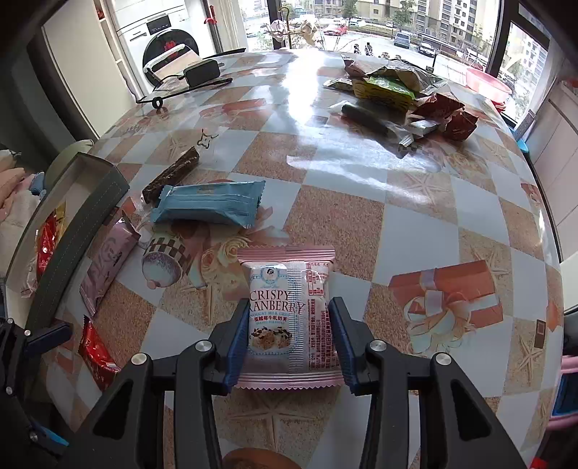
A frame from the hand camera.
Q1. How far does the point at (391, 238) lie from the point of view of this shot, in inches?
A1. 5.5 inches

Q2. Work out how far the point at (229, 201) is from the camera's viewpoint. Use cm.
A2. 14.8 centimetres

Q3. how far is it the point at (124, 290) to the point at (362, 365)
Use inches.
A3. 6.8 inches

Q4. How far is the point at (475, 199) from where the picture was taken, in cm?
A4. 14.9 centimetres

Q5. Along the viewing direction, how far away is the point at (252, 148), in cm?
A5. 19.3 centimetres

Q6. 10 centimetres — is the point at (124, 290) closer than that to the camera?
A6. no

